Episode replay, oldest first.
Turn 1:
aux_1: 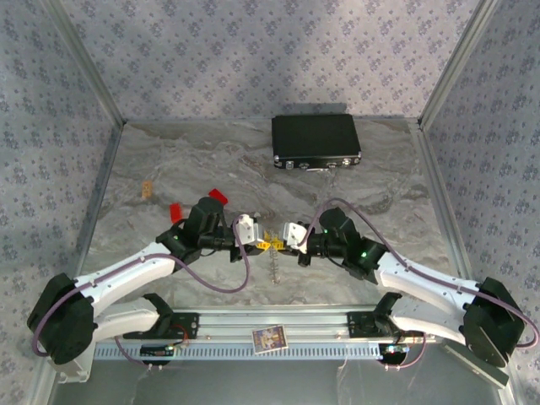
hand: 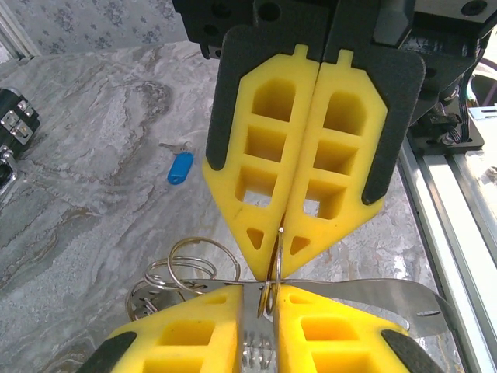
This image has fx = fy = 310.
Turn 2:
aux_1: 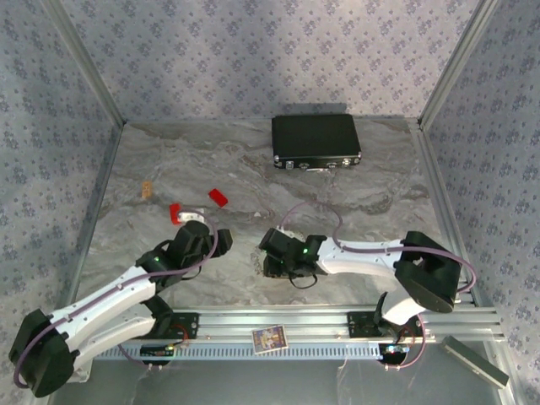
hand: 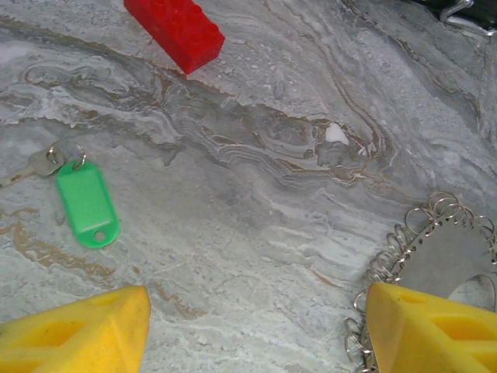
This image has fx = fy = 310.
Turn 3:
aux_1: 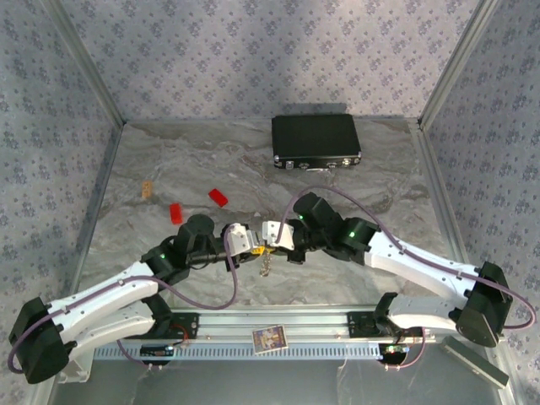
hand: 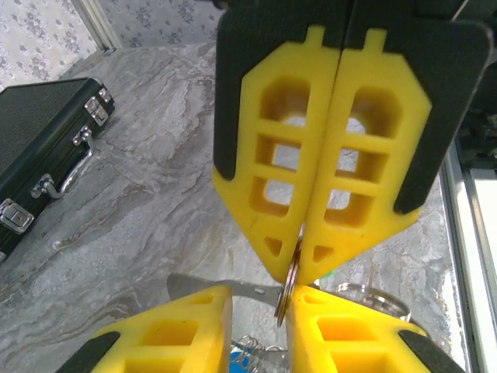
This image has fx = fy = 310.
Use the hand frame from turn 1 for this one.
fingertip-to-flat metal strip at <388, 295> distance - 18.6 cm.
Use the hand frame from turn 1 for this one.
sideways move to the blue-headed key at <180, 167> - Left 8.9 cm.
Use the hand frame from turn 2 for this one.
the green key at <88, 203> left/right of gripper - Left.
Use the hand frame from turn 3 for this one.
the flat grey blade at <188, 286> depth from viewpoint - 29.2 cm.
